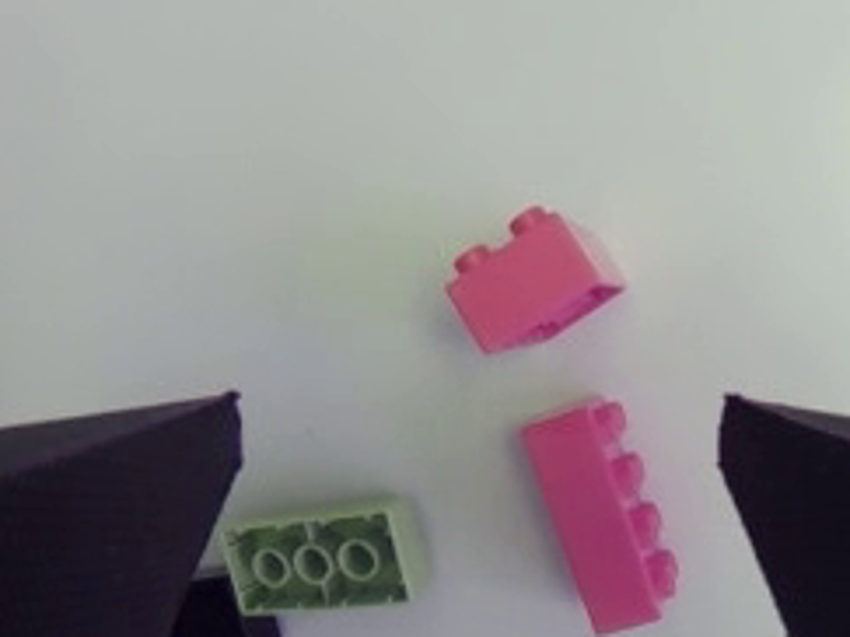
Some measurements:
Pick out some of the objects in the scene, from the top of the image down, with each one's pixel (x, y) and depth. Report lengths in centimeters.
1. pink toy brick: [522, 292]; 17.6 cm
2. pink toy brick: [610, 537]; 19.5 cm
3. green toy brick: [369, 551]; 22.1 cm

